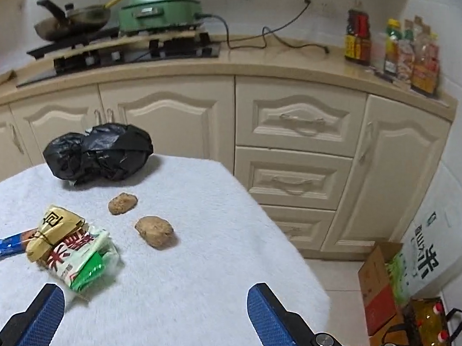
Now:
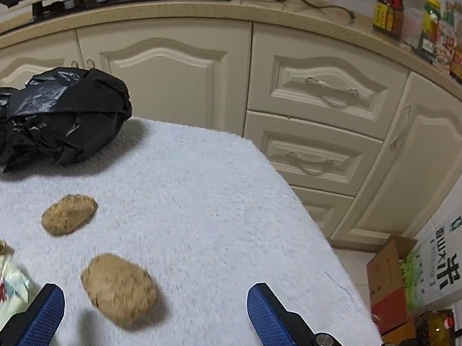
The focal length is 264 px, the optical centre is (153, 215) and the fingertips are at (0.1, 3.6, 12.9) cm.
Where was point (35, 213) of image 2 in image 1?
[101, 205]
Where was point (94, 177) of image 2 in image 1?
[134, 187]
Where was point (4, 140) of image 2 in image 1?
[78, 164]
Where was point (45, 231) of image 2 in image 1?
[109, 212]
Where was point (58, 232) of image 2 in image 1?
[118, 211]
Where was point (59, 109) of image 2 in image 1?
[115, 148]
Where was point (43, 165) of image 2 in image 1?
[100, 181]
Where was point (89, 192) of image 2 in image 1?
[132, 193]
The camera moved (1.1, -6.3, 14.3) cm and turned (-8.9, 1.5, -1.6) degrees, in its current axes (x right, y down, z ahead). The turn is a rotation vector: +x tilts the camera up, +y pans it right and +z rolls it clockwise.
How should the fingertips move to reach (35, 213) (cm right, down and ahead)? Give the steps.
In image 1: (101, 205)
Lens distortion: too large to triangulate
Estimated depth ≈ 17.5 cm
Right of the camera ≈ -8.5 cm
Down from the camera ≈ -0.1 cm
From the fingertips = (right, down, depth) − fingertips = (-8.5, -0.1, 17.5) − (0.1, 3.6, 12.9) = (-8.6, -3.7, 4.6) cm
Between the fingers? no
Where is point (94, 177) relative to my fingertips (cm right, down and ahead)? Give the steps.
In image 1: (134, 187)
Lens distortion: small
Without the rotation = (134, 187) rotated by (8.9, -1.5, 1.6) degrees = (128, 144)
Disparity in x = 128 − 94 = 34 px
Pixels from centre = 128 − 153 = -25 px
Depth = (focal length × move right − pixels from centre × move ahead) ÷ disparity = (264 × 1.1 − (-25) × 14.3) ÷ 34 = (290.4 − (-357.5)) ÷ 34 = 647.9 ÷ 34 = 19.1 cm
Right of the camera = (x − centre x) × depth ÷ focal length = (94 − 153) × 19.1 ÷ 264 = -4.3 cm
Down from the camera = (y − centre y) × depth ÷ focal length = (177 − 215) × 19.1 ÷ 264 = -2.7 cm
From the fingertips = (right, down, depth) − fingertips = (-4.3, -2.7, 19.1) − (0.1, 3.6, 12.9) = (-4.4, -6.3, 6.2) cm
Between the fingers? no
